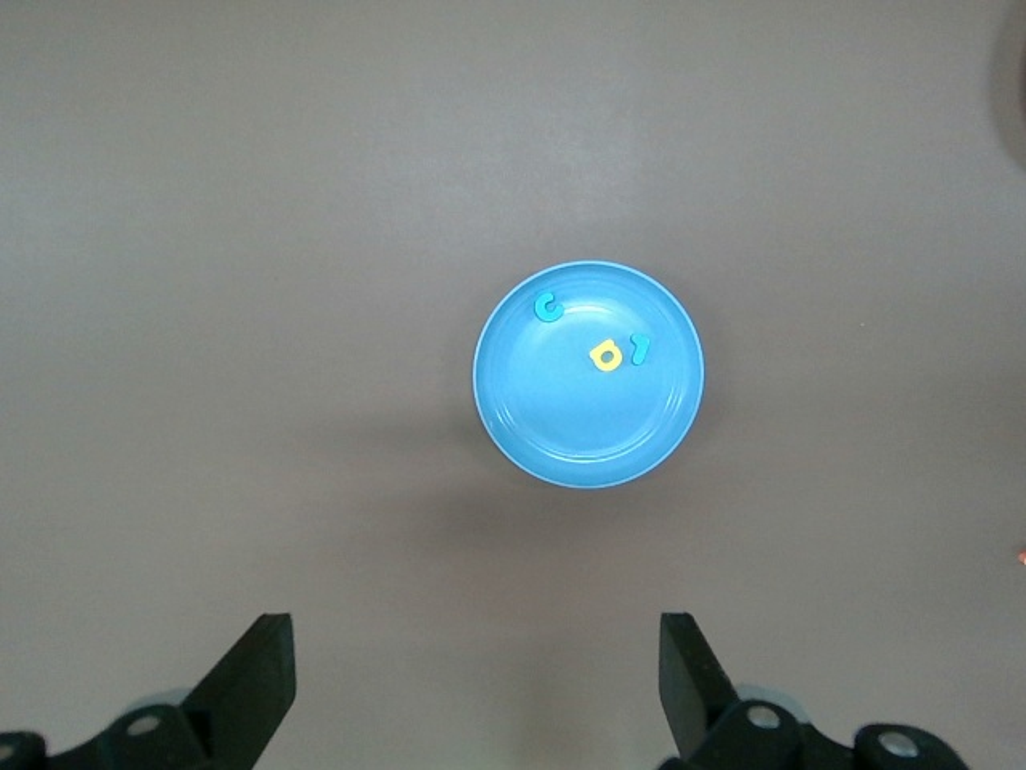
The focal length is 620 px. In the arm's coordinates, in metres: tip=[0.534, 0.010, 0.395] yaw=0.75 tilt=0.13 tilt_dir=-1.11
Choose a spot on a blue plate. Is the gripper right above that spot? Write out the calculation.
Blue plate: at (589, 369)
Going straight down, the gripper lands at: (522, 368)
Gap right in the picture ≈ 0.059 m
Gap up in the picture ≈ -0.003 m
Picture right, in the arm's axes = (cos(yaw), sin(yaw)) = (cos(0.75), sin(0.75)) = (0.732, 0.682)
Picture up, in the arm's axes = (-sin(yaw), cos(yaw)) = (-0.682, 0.732)
Move = gap right × picture right + gap up × picture up = 0.059 × (0.732, 0.682) + (-0.003) × (-0.682, 0.732) = (0.045, 0.038) m
Goal = tip + move = (0.534, 0.010) + (0.045, 0.038) = (0.579, 0.048) m
Distance to move = √(0.045² + 0.038²) = 0.059 m
Lined up (within 0.02 m)? 0.059 ≥ 0.02, so no
